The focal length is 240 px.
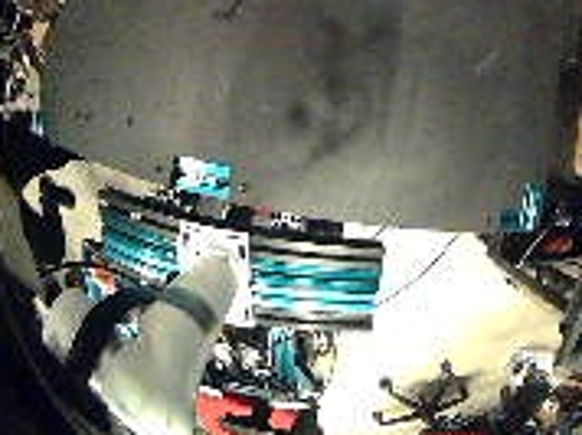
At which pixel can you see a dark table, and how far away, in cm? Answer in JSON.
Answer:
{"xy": [325, 89], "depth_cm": 30.2}

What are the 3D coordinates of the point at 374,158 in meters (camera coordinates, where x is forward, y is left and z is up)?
(0.312, -0.105, 0.075)

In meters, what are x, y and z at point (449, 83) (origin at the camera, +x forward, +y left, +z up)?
(0.264, -0.208, 0.185)

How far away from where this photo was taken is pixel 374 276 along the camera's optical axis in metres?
0.460

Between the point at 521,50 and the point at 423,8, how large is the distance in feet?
0.634

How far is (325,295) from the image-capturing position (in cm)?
48.5

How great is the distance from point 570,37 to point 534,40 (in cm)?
67.5

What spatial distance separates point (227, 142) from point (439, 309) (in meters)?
1.415

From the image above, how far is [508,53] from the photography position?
0.228m

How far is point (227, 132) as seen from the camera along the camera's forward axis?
0.340 metres

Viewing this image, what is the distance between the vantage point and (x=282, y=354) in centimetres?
58.1

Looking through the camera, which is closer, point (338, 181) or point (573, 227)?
point (338, 181)

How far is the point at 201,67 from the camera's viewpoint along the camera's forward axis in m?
0.327

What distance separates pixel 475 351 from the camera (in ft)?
4.356

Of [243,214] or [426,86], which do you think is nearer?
[426,86]

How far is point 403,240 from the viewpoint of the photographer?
114.6 centimetres

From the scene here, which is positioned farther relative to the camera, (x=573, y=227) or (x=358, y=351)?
(x=358, y=351)

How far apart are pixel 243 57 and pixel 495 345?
2.035 metres
